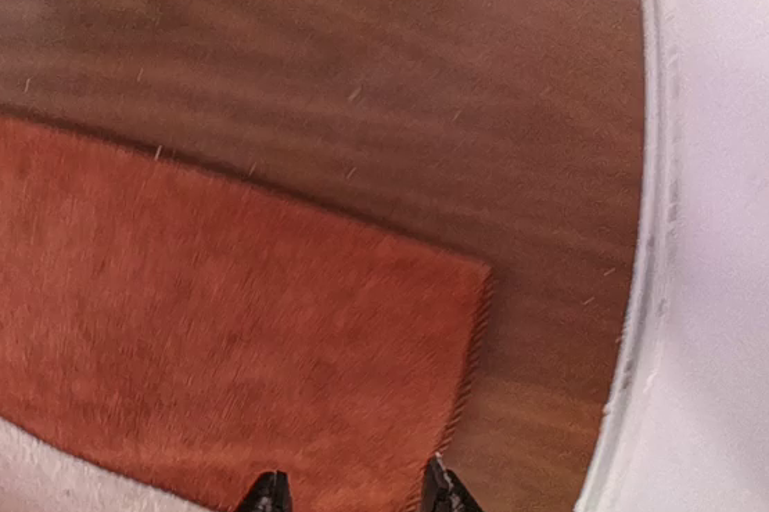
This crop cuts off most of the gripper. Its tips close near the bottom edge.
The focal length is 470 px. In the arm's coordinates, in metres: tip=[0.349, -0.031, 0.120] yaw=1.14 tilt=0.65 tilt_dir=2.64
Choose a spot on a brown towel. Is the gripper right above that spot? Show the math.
Brown towel: at (194, 328)
Going straight down, the gripper lands at: (345, 423)
Error right in the image: about -0.066 m
Error up in the image: about 0.041 m
Image right, in the arm's axes = (cos(yaw), sin(yaw)) = (cos(1.14), sin(1.14)) = (0.418, 0.909)
Image up, in the arm's axes = (-sin(yaw), cos(yaw)) = (-0.909, 0.418)
Move = error right * image right + error up * image up = -0.066 * (0.418, 0.909) + 0.041 * (-0.909, 0.418) = (-0.065, -0.043) m
New position = tip + move = (0.349, -0.031) + (-0.065, -0.043) = (0.284, -0.074) m
Distance to move = sqrt((-0.065)^2 + (-0.043)^2) = 0.078 m
Lined up (within 0.02 m)? 0.078 >= 0.02, so no
